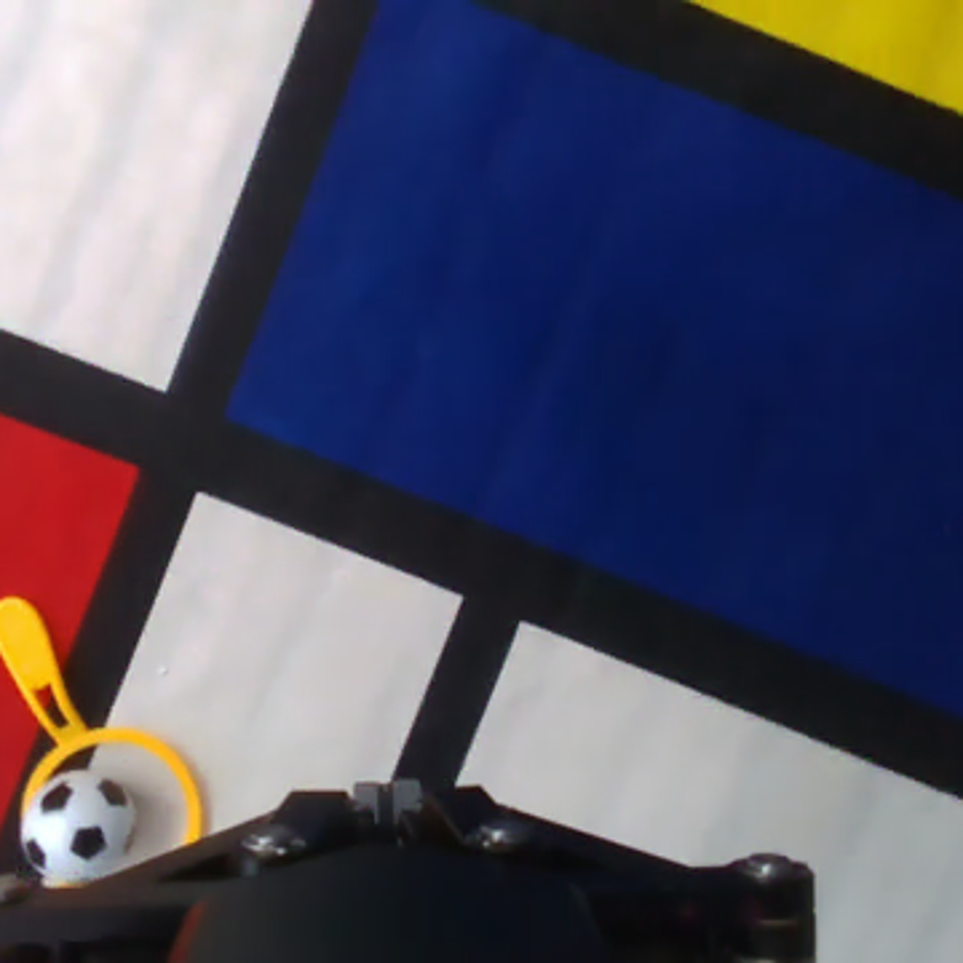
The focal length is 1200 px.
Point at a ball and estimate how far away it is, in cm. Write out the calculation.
Pixel: (76, 819)
Edge pixels: (22, 827), (132, 827)
Span in the image = 132 - 22 = 110 px
Actual span: about 3.4 cm
Depth = focal length * actual span / span in the image = 1200 * 3.4 / 110 = 37.1 cm
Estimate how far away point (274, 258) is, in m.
0.41
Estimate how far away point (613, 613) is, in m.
0.41
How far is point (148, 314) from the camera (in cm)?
40.6
